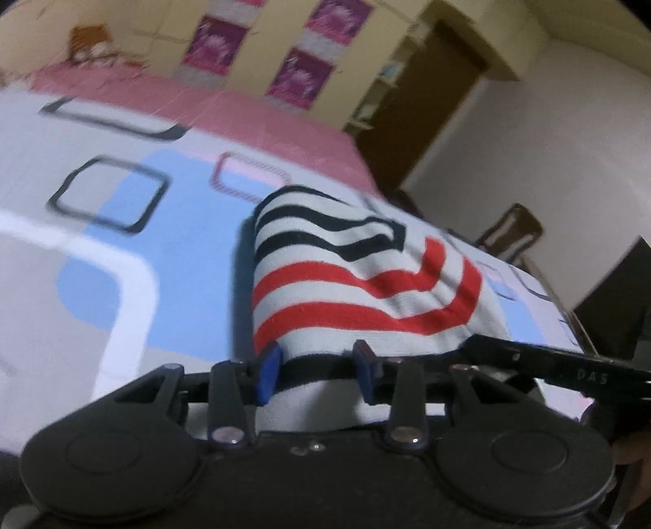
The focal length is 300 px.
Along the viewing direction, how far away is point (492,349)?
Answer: Around 18.1 cm
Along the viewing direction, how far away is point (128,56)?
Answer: Around 141.3 cm
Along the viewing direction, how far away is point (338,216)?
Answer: Around 25.2 cm
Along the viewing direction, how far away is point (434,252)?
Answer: Around 24.7 cm
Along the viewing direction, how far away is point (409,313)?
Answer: Around 21.3 cm
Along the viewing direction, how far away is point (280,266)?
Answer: Around 19.6 cm
